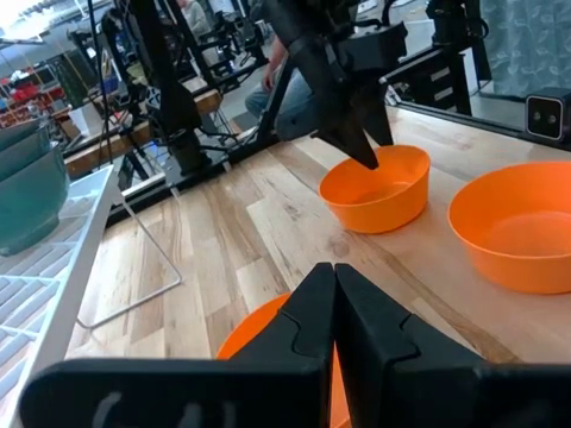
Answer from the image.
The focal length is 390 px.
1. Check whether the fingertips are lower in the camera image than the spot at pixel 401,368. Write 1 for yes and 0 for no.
0
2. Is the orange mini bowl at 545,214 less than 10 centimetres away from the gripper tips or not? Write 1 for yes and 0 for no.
0
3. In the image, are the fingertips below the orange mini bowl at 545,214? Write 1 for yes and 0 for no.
1
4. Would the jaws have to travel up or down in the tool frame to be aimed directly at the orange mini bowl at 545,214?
down
